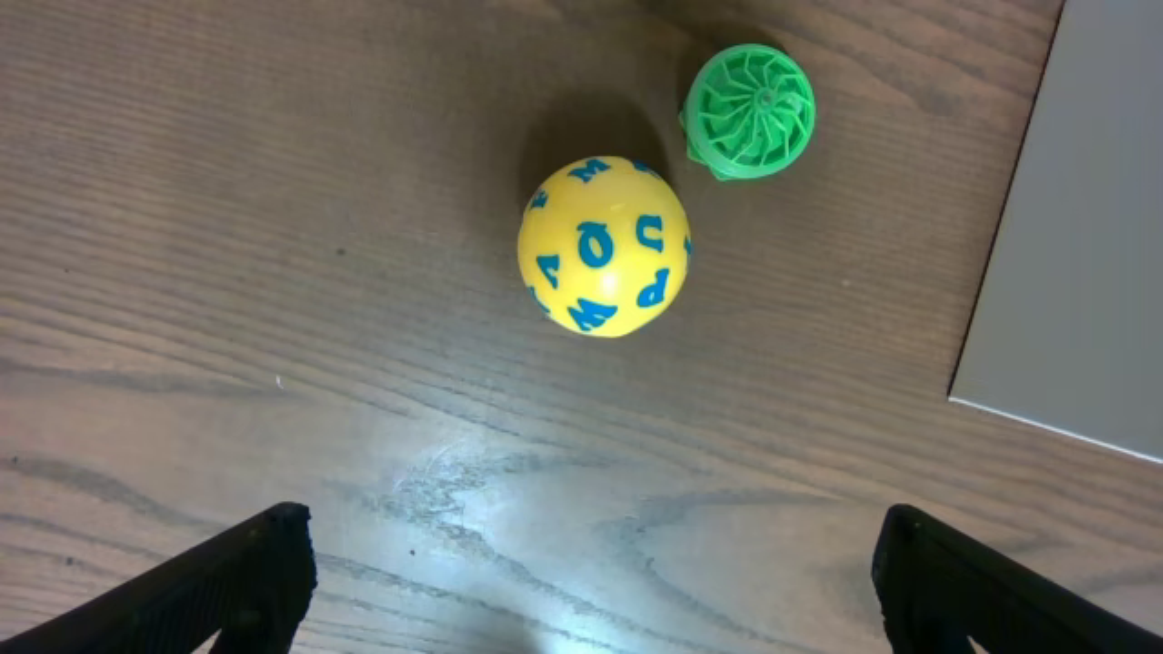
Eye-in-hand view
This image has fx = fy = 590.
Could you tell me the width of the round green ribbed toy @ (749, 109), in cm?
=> 5.2 cm
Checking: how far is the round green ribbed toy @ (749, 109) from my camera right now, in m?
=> 0.226 m
